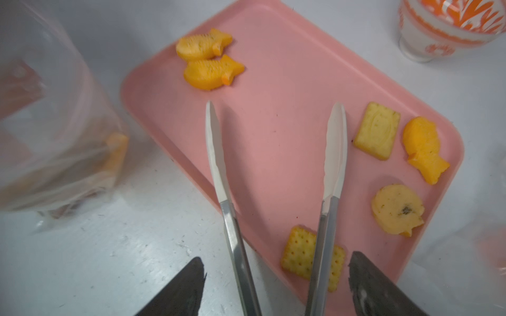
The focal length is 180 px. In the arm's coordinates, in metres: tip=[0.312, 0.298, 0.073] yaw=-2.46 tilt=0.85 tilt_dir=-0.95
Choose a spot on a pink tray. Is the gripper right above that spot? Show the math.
Pink tray: at (304, 73)
Where the gripper would land: (264, 257)
Gap right in the picture ≈ 0.049 m
Gap up in the picture ≈ 0.188 m
Picture right, in the arm's axes = (cos(yaw), sin(yaw)) = (cos(-2.46), sin(-2.46)) = (-0.777, -0.630)
Picture up, in the arm's axes = (-sin(yaw), cos(yaw)) = (0.630, -0.777)
Move = gap right · picture right + gap up · picture up = 0.049 · (-0.777, -0.630) + 0.188 · (0.630, -0.777) = (0.080, -0.177) m
Target = tip + move = (0.312, 0.298) + (0.080, -0.177) = (0.392, 0.121) m
Length of the move = √(0.080² + (-0.177)²) = 0.194 m
Lined up (within 0.02 m)? 0.194 ≥ 0.02, so no
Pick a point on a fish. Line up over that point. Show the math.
Fish: at (206, 74)
Where the gripper would land: (264, 257)
Gap right in the picture ≈ -0.063 m
Gap up in the picture ≈ 0.163 m
Picture right, in the arm's axes = (cos(yaw), sin(yaw)) = (cos(-2.46), sin(-2.46)) = (-0.777, -0.630)
Picture up, in the arm's axes = (-sin(yaw), cos(yaw)) = (0.630, -0.777)
Move = gap right · picture right + gap up · picture up = -0.063 · (-0.777, -0.630) + 0.163 · (0.630, -0.777) = (0.152, -0.087) m
Target = tip + move = (0.312, 0.298) + (0.152, -0.087) = (0.464, 0.211) m
Length of the move = √(0.152² + (-0.087)²) = 0.175 m
Lined up before the move (within 0.02 m)? 0.175 ≥ 0.02, so no
